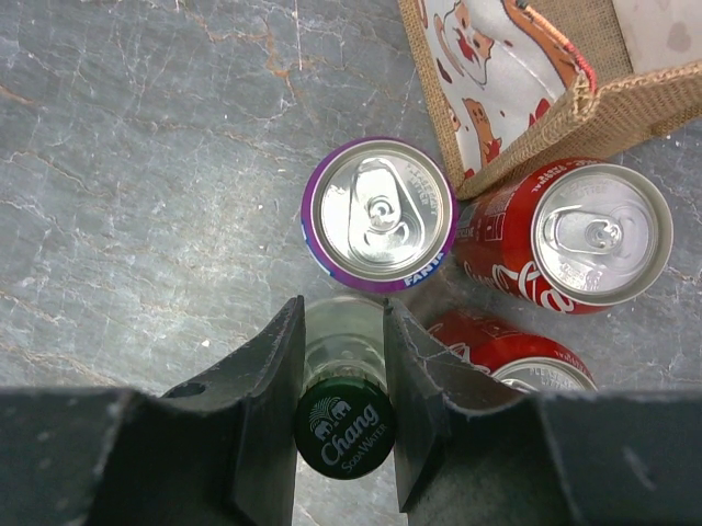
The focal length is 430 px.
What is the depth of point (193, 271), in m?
0.281
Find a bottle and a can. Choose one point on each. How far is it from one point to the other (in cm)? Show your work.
Bottle: at (344, 415), depth ≈ 10.4 cm
Can: at (378, 214), depth ≈ 16.5 cm
Gap across the image ≈ 5.7 cm
Depth gap = 16.5 − 10.4 = 6.1 cm
Distance = √(gap across the image² + depth gap²) = √(5.7² + 6.1²) = 8.3 cm
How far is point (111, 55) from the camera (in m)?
0.278
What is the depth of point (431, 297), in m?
0.278
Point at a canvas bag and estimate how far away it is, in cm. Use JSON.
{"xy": [520, 98], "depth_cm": 16.8}
